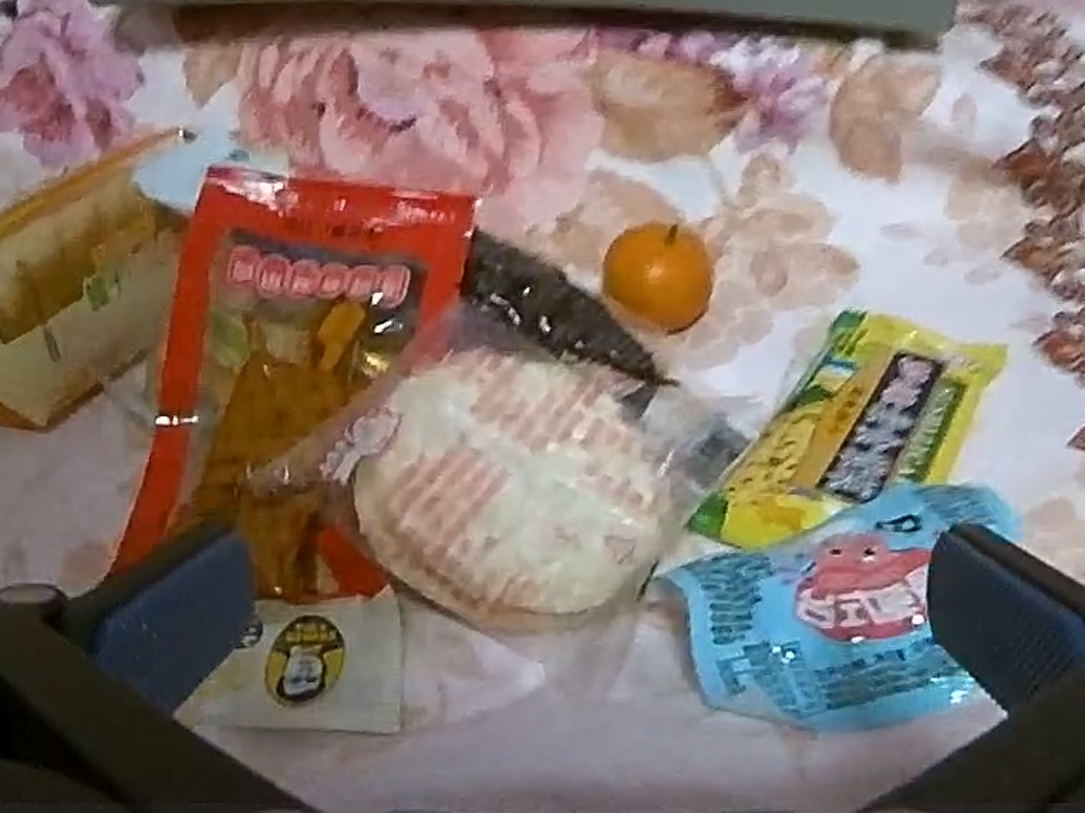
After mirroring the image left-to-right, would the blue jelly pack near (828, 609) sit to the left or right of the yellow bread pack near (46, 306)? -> left
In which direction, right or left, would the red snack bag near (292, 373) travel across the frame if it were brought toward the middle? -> right
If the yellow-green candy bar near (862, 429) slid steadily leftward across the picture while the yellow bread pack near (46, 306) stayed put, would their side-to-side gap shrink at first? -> yes
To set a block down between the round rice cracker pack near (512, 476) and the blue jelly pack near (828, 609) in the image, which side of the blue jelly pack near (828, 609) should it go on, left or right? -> left
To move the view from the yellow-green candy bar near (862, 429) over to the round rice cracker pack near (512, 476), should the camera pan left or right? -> left
